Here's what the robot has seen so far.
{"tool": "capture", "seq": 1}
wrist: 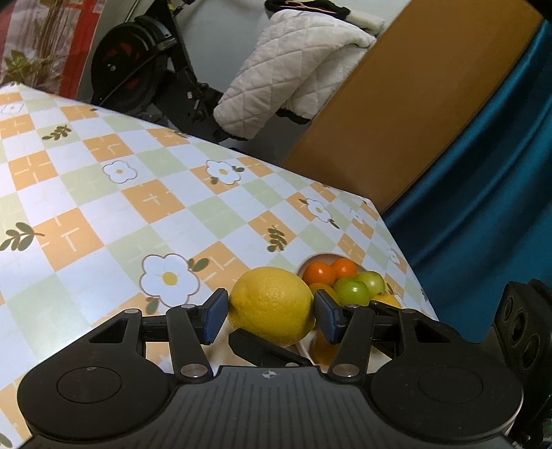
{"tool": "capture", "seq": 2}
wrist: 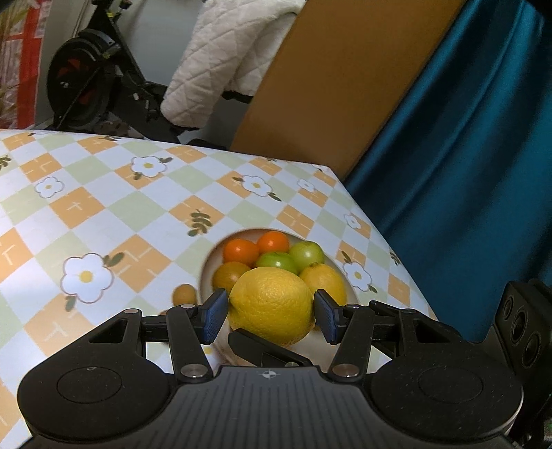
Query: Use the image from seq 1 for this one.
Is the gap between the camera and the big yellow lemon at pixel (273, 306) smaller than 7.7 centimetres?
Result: No.
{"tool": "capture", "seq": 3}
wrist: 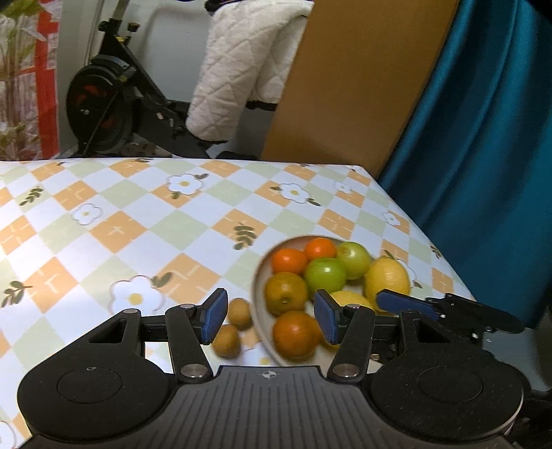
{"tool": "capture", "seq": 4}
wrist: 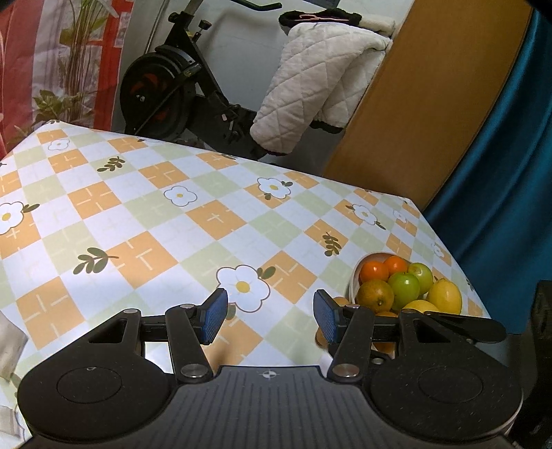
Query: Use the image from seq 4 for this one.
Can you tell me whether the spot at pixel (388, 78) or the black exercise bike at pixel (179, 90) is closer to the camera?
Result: The spot at pixel (388, 78) sits closer.
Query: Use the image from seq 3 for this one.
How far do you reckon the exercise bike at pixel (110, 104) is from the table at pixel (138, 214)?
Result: Looks like 92 centimetres.
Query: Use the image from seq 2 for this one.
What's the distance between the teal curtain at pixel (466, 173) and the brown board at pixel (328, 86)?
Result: Looks like 37 centimetres.
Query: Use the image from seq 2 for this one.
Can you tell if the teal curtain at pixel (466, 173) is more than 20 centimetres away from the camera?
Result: Yes.
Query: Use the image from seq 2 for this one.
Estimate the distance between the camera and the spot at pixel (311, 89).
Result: Maybe 53 centimetres.
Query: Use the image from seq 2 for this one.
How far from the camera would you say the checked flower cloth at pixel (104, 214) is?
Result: I'd estimate 26 centimetres.
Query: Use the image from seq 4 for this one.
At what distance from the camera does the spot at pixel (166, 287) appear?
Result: I'd say 22 centimetres.
